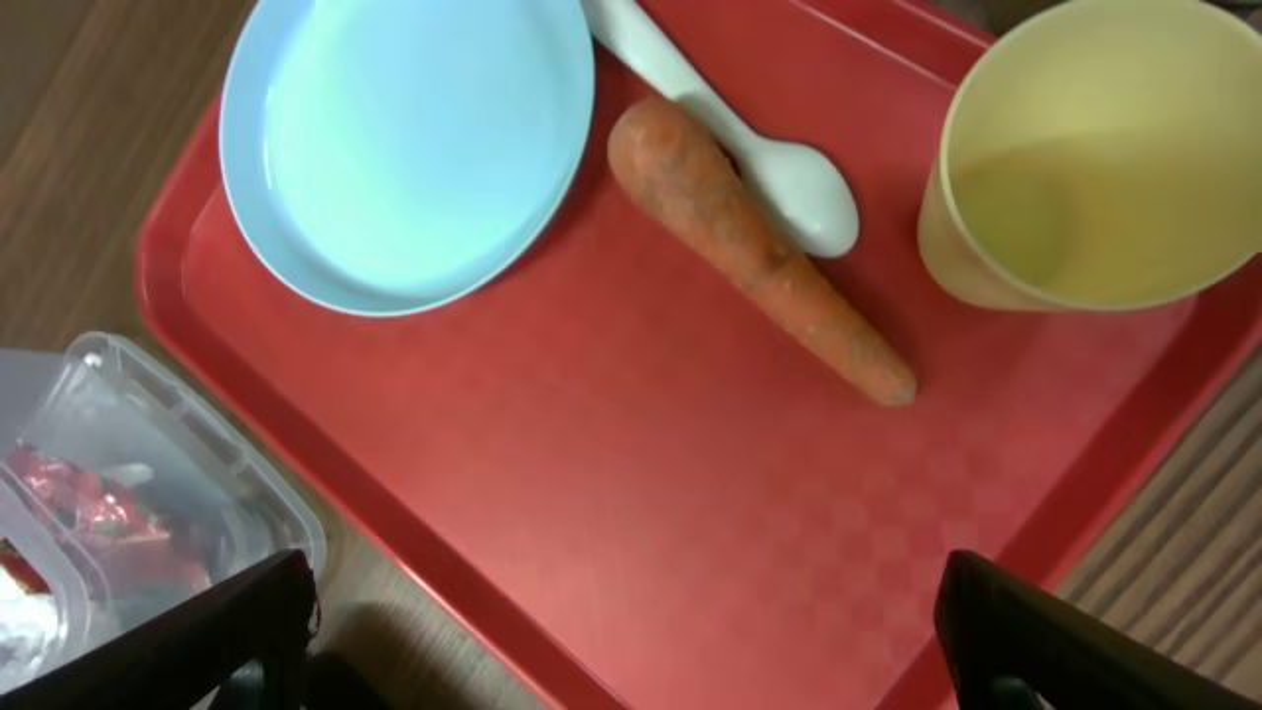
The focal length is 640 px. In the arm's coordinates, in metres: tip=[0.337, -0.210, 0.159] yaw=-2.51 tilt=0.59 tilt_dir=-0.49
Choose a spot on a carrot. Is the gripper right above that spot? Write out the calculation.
Carrot: pixel (667, 160)
Going straight down, the gripper lands at: (742, 471)
Offset right in the image: about -0.022 m
Offset up in the image: about 0.111 m
Image right, in the arm's axes = (cos(yaw), sin(yaw)) = (cos(-2.51), sin(-2.51)) = (-0.807, -0.590)
Image up, in the arm's axes = (-sin(yaw), cos(yaw)) = (0.590, -0.807)
Move = offset right * image right + offset up * image up = -0.022 * (-0.807, -0.590) + 0.111 * (0.590, -0.807) = (0.083, -0.077) m
Goal = tip + move = (0.337, -0.210) + (0.083, -0.077) = (0.420, -0.287) m
Length of the move = sqrt(0.083^2 + (-0.077)^2) = 0.113 m
Lined up (within 0.02 m)? 0.113 >= 0.02, so no
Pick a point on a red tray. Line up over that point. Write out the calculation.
Red tray: pixel (677, 521)
Going straight down, the gripper lands at: (742, 471)
Offset right in the image: about -0.025 m
Offset up in the image: about -0.021 m
Image right, in the arm's axes = (cos(yaw), sin(yaw)) = (cos(-2.51), sin(-2.51)) = (-0.807, -0.590)
Image up, in the arm's axes = (-sin(yaw), cos(yaw)) = (0.590, -0.807)
Move = offset right * image right + offset up * image up = -0.025 * (-0.807, -0.590) + (-0.021) * (0.590, -0.807) = (0.008, 0.032) m
Goal = tip + move = (0.337, -0.210) + (0.008, 0.032) = (0.345, -0.178) m
Length of the move = sqrt(0.008^2 + 0.032^2) = 0.033 m
Already lined up (within 0.02 m)? 0.033 >= 0.02, so no
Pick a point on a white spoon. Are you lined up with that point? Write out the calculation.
White spoon: pixel (795, 178)
Going straight down, the gripper lands at: (742, 471)
Offset right in the image: about 0.022 m
Offset up in the image: about 0.111 m
Image right, in the arm's axes = (cos(yaw), sin(yaw)) = (cos(-2.51), sin(-2.51)) = (-0.807, -0.590)
Image up, in the arm's axes = (-sin(yaw), cos(yaw)) = (0.590, -0.807)
Move = offset right * image right + offset up * image up = 0.022 * (-0.807, -0.590) + 0.111 * (0.590, -0.807) = (0.048, -0.103) m
Goal = tip + move = (0.337, -0.210) + (0.048, -0.103) = (0.385, -0.313) m
Length of the move = sqrt(0.048^2 + (-0.103)^2) = 0.114 m
Lined up (within 0.02 m)? 0.114 >= 0.02, so no
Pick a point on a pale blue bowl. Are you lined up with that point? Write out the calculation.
Pale blue bowl: pixel (405, 115)
Going straight down, the gripper lands at: (742, 471)
Offset right in the image: about -0.153 m
Offset up in the image: about 0.158 m
Image right, in the arm's axes = (cos(yaw), sin(yaw)) = (cos(-2.51), sin(-2.51)) = (-0.807, -0.590)
Image up, in the arm's axes = (-sin(yaw), cos(yaw)) = (0.590, -0.807)
Move = offset right * image right + offset up * image up = -0.153 * (-0.807, -0.590) + 0.158 * (0.590, -0.807) = (0.217, -0.037) m
Goal = tip + move = (0.337, -0.210) + (0.217, -0.037) = (0.554, -0.247) m
Length of the move = sqrt(0.217^2 + (-0.037)^2) = 0.220 m
Lined up (within 0.02 m)? 0.220 >= 0.02, so no
